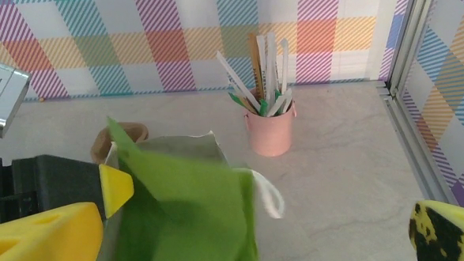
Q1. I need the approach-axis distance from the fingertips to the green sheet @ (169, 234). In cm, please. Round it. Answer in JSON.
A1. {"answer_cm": 10}

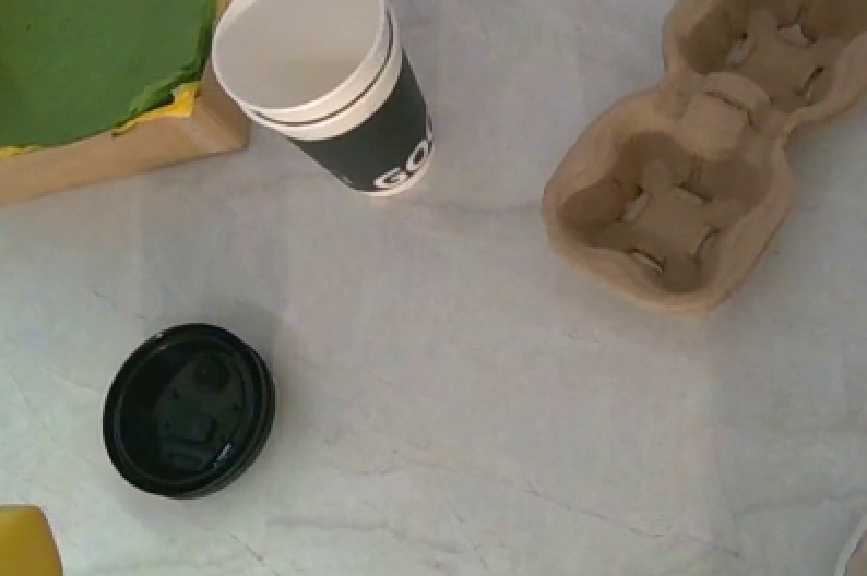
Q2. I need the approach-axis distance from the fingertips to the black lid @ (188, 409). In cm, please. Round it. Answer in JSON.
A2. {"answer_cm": 30}

